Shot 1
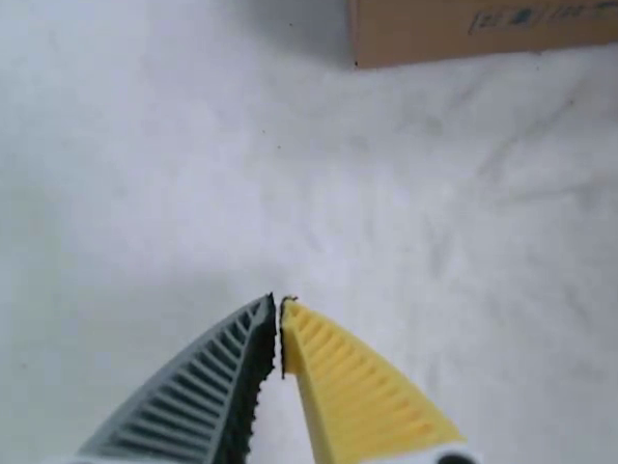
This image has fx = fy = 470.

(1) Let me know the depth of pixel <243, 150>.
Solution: 15.7cm.
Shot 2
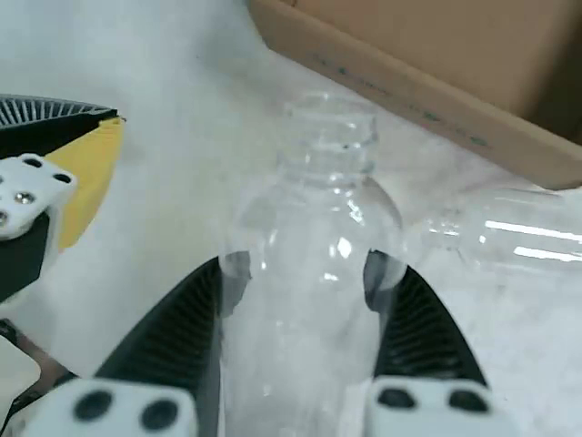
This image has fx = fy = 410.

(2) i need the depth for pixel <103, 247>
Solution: 22.2cm.
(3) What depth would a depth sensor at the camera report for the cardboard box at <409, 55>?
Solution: 21.2cm.
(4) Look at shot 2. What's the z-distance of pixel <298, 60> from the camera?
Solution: 21.1cm.
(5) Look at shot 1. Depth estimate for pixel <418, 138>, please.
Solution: 15.1cm.
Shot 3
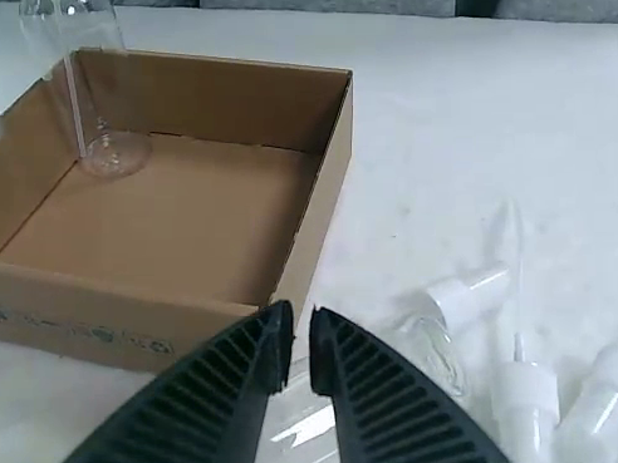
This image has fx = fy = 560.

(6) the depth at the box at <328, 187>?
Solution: 26.3cm.
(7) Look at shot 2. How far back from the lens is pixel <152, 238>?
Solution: 22.0cm.
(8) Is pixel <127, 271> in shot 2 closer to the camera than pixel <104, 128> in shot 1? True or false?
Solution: False.
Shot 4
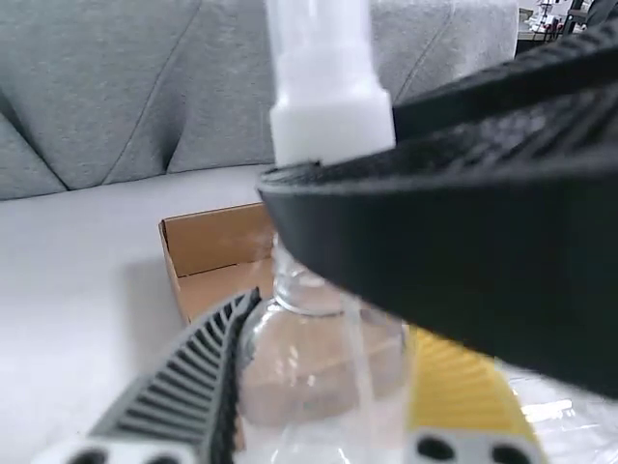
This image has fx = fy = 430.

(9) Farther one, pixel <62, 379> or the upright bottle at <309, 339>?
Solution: Pixel <62, 379>.
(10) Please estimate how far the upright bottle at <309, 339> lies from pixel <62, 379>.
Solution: 23.8cm.
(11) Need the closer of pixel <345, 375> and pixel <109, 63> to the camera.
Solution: Pixel <345, 375>.
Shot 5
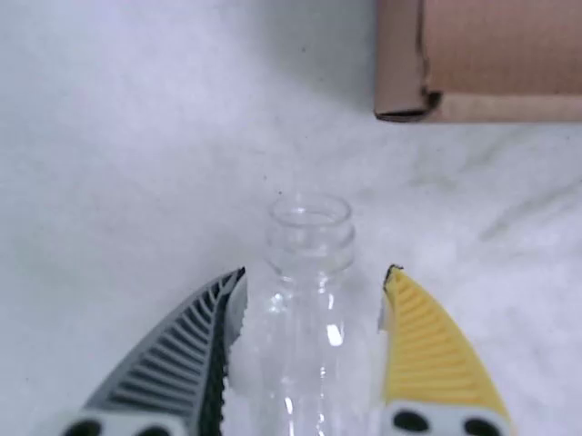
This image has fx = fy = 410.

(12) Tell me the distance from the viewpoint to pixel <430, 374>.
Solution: 8.7cm.
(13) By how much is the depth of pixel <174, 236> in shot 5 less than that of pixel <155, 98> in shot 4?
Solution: 27.4cm.
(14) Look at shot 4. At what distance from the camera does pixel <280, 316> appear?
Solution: 10.0cm.
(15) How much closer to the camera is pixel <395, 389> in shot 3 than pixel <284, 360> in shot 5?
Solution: 3.2cm.
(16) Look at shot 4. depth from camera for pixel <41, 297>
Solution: 33.2cm.
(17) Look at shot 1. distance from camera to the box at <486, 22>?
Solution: 13.4cm.
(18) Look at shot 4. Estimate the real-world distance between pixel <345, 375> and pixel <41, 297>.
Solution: 31.9cm.
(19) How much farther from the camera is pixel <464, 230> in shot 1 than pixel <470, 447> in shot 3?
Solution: 6.0cm.
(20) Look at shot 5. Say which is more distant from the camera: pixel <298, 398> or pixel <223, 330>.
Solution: Pixel <298, 398>.
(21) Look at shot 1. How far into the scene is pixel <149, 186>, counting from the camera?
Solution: 15.9cm.
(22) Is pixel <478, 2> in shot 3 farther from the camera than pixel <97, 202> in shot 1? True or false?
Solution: True.
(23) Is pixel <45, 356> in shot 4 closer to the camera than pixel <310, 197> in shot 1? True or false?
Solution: False.
